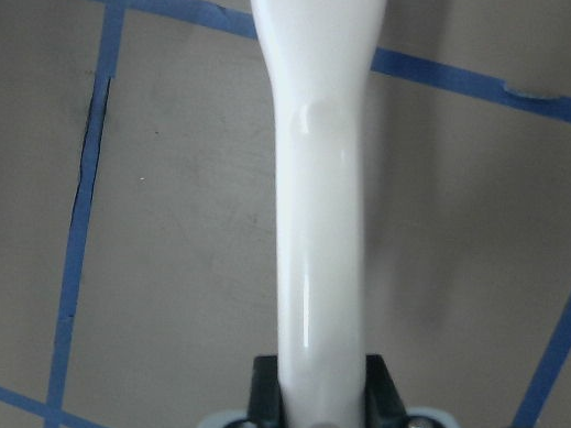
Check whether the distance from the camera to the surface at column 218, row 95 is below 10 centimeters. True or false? False.
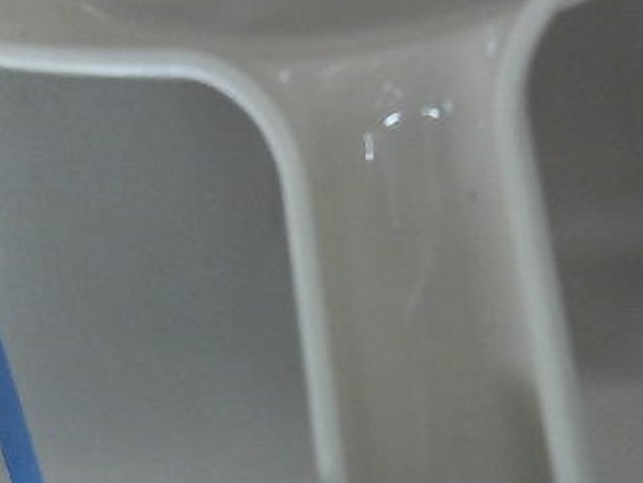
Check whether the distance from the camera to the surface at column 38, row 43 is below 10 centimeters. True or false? False.
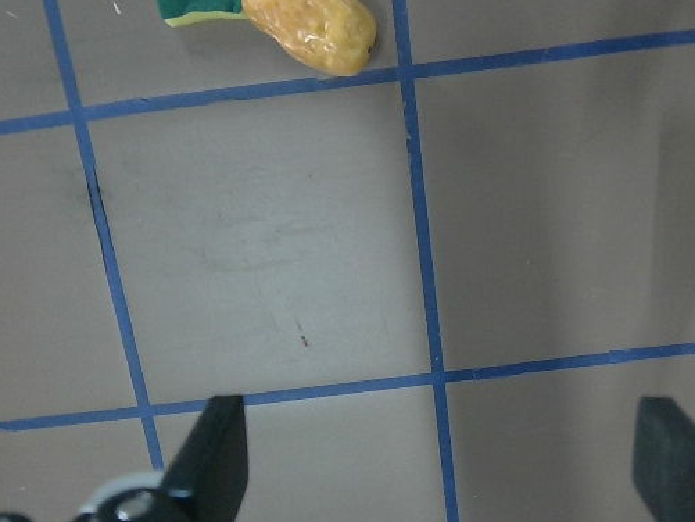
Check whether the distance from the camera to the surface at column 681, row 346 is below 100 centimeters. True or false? True.
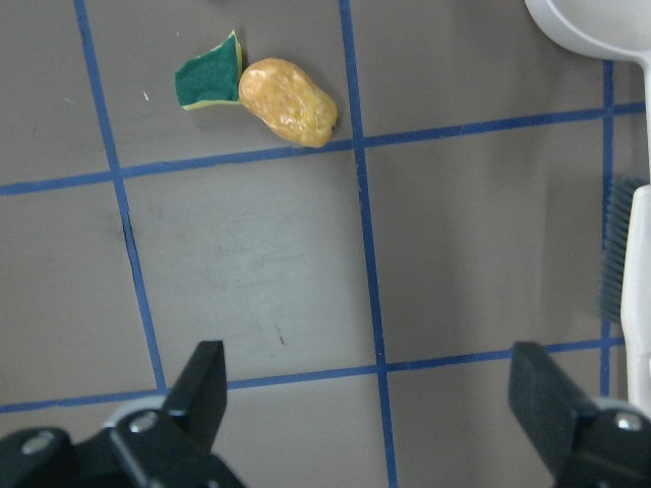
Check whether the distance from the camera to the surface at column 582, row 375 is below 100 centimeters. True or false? True.
